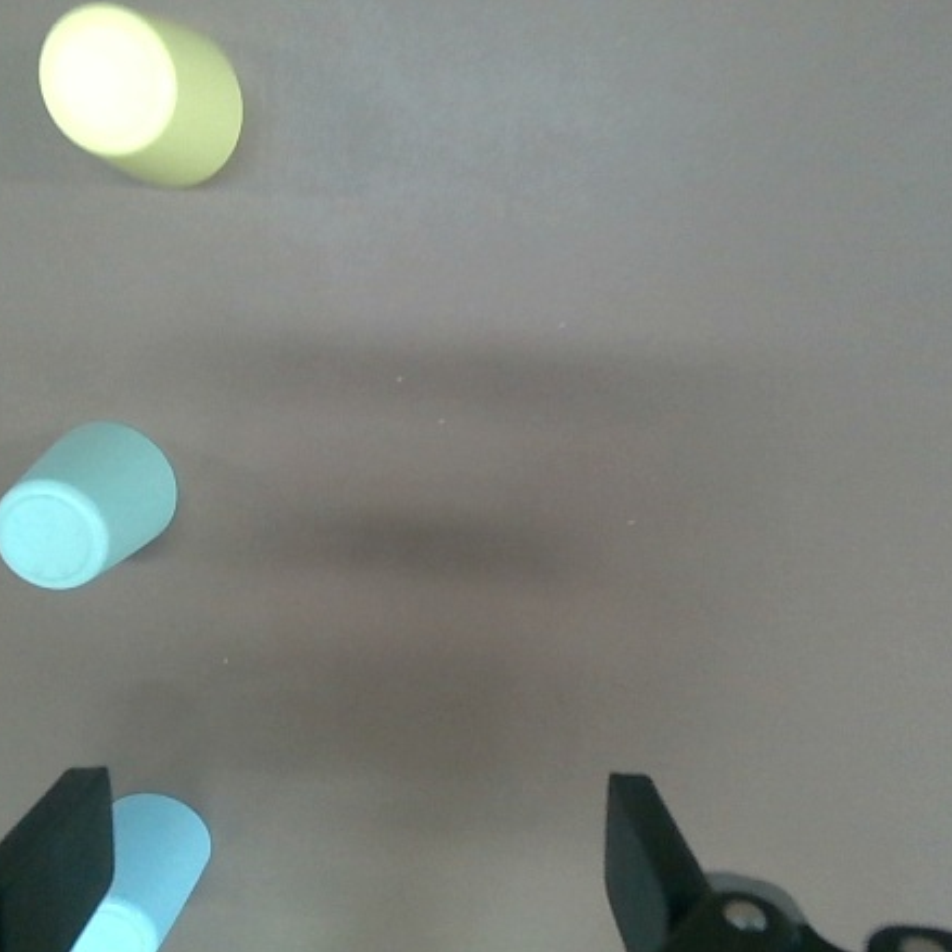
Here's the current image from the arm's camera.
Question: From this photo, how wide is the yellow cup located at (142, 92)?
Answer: 7 cm or so.

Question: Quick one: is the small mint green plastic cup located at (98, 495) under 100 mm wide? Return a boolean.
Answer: true

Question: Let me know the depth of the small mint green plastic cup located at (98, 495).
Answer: About 40 cm.

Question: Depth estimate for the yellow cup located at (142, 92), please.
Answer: Approximately 34 cm.

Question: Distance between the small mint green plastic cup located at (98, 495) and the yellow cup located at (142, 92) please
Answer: It's about 18 cm.

